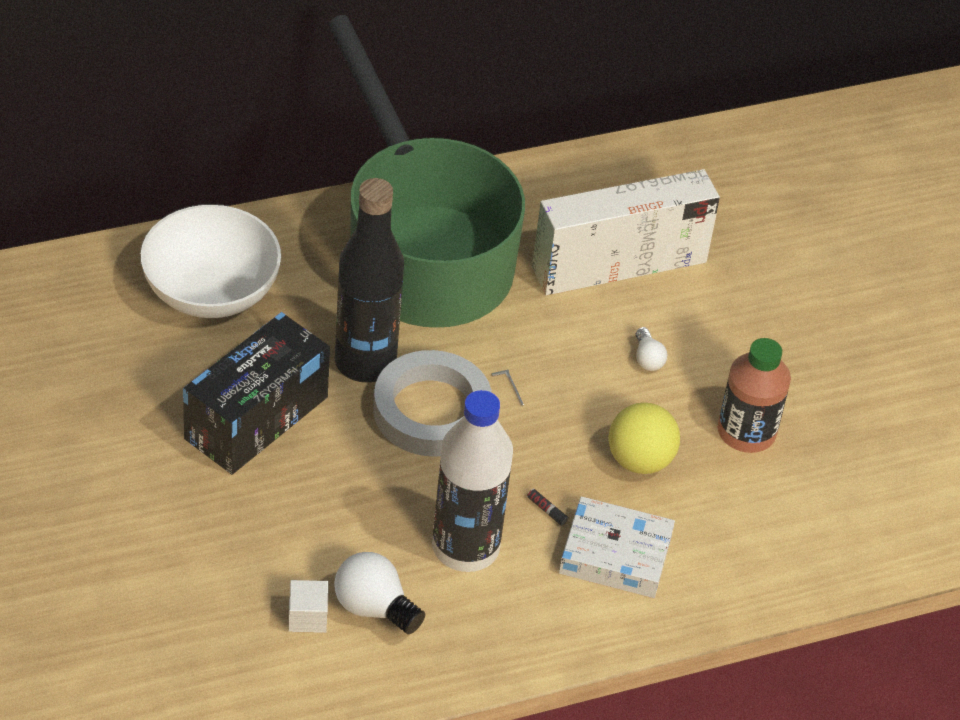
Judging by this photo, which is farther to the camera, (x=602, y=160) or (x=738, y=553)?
(x=602, y=160)

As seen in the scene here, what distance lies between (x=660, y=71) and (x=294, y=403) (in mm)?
771

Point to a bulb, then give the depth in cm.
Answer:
[650,351], 245.6 cm

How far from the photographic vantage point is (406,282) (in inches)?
96.40

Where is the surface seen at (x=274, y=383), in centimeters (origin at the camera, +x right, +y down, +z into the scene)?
(-18.8, 2.1, 233.2)

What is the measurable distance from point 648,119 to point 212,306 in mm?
757

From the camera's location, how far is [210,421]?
7.619 feet

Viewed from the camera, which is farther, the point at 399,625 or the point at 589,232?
the point at 589,232

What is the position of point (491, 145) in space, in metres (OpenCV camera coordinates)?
(0.013, -0.246, 2.928)

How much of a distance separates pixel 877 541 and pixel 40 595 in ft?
2.509

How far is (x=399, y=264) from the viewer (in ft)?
7.693

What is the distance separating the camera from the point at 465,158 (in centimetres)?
254.0

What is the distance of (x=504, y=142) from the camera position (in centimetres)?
293.2

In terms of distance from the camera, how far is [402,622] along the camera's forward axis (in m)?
2.220

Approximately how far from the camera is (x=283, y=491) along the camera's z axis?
92.36 inches

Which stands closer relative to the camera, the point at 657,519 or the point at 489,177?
the point at 657,519

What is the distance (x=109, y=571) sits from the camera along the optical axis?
2.272 m

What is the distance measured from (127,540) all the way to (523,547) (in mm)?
358
